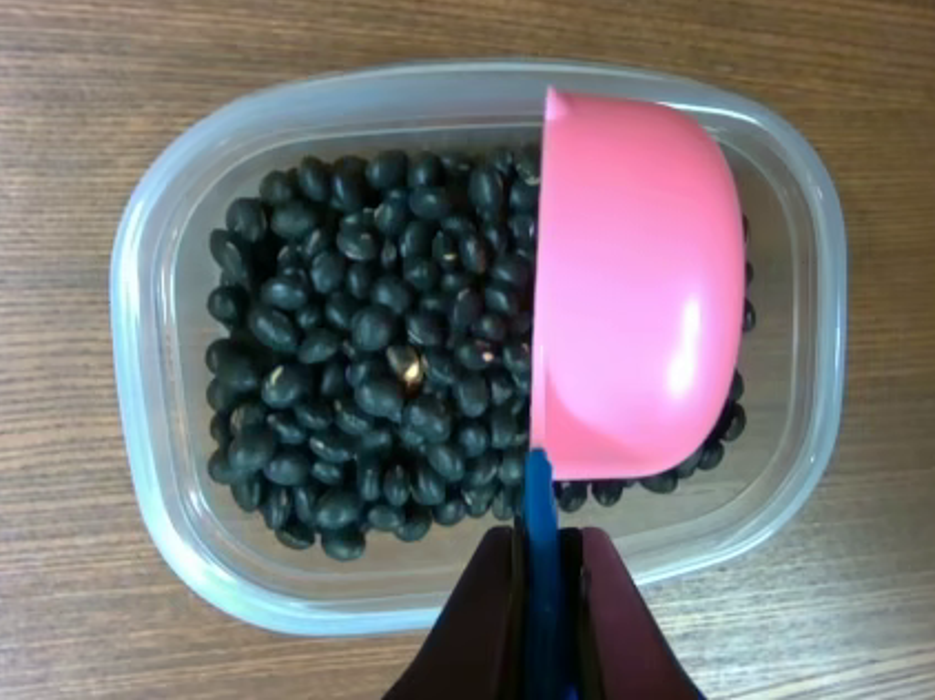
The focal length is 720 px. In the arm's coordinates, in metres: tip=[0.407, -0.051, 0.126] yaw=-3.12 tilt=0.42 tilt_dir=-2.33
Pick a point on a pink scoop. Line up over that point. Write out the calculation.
Pink scoop: at (636, 333)
Spot straight below the gripper: (453, 412)
Error right in the image ≈ 0.020 m
Error up in the image ≈ 0.028 m
Image right, in the arm's axes = (cos(yaw), sin(yaw)) = (cos(-3.12), sin(-3.12)) = (-1.000, -0.022)
Image up, in the arm's axes = (-sin(yaw), cos(yaw)) = (0.022, -1.000)
Move = error right * image right + error up * image up = 0.020 * (-1.000, -0.022) + 0.028 * (0.022, -1.000) = (-0.019, -0.028) m
New position = tip + move = (0.407, -0.051) + (-0.019, -0.028) = (0.388, -0.079) m
Length of the move = sqrt((-0.019)^2 + (-0.028)^2) = 0.034 m
Lined up already (within 0.02 m)? 0.034 >= 0.02, so no
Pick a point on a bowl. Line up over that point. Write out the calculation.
Bowl: at (464, 103)
Spot straight below the gripper: (453, 412)
Error right in the image ≈ 0.000 m
Error up in the image ≈ 0.067 m
Image right, in the arm's axes = (cos(yaw), sin(yaw)) = (cos(-3.12), sin(-3.12)) = (-1.000, -0.022)
Image up, in the arm's axes = (-sin(yaw), cos(yaw)) = (0.022, -1.000)
Move = error right * image right + error up * image up = 0.000 * (-1.000, -0.022) + 0.067 * (0.022, -1.000) = (0.001, -0.067) m
New position = tip + move = (0.407, -0.051) + (0.001, -0.067) = (0.408, -0.118) m
Length of the move = sqrt(0.001^2 + (-0.067)^2) = 0.067 m
Lined up already (within 0.02 m)? 0.067 >= 0.02, so no
